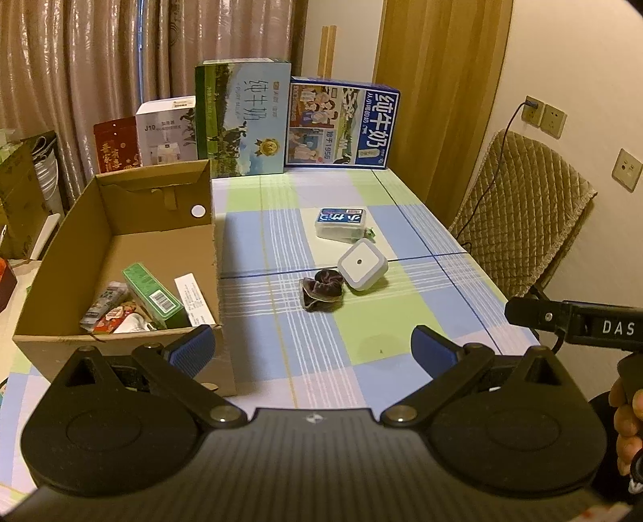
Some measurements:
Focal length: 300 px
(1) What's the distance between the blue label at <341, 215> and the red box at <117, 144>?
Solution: 0.520 m
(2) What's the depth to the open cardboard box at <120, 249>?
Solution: 0.449 m
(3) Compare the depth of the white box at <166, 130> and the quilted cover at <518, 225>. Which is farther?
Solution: the quilted cover
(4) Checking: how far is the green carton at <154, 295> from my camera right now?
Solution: 0.318 m
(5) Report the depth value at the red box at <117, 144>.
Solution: 0.533 m
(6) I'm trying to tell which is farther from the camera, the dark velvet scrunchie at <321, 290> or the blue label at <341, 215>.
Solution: the blue label
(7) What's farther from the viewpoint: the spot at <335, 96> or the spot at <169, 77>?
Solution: the spot at <169, 77>
